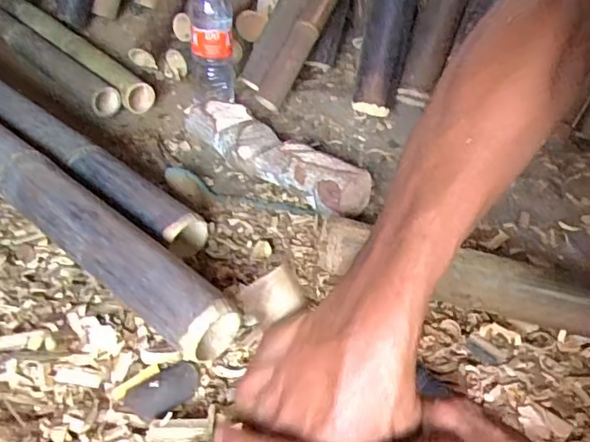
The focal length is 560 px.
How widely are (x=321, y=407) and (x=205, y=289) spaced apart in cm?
28.4

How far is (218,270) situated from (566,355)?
385 millimetres

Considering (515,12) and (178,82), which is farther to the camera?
(178,82)

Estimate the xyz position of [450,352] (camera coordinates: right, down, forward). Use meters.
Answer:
(0.160, 0.135, 0.565)

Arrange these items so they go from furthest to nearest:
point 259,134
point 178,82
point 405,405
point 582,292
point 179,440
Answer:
point 178,82, point 259,134, point 582,292, point 179,440, point 405,405

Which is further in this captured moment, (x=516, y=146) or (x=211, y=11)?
(x=211, y=11)

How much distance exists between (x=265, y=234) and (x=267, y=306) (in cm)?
37.8

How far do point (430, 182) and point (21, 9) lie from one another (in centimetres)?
116.6

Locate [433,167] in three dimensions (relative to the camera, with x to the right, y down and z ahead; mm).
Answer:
(75, -29, 297)

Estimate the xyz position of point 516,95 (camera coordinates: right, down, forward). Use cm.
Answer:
(12.3, -7.0, 30.2)

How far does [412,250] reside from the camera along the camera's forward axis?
0.278m

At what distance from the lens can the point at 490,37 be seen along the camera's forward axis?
1.020 ft

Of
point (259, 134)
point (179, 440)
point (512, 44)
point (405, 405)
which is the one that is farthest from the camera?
point (259, 134)

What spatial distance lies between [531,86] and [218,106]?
0.601 metres

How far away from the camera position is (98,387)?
20.95 inches

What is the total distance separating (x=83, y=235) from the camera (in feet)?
1.943

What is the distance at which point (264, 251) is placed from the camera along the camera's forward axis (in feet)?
2.199

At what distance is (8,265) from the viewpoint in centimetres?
66.1

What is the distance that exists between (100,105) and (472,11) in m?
0.622

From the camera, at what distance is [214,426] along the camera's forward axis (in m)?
0.483

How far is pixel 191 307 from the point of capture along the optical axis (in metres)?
0.521

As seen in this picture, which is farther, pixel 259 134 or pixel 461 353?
pixel 259 134

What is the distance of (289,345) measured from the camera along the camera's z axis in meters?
0.298
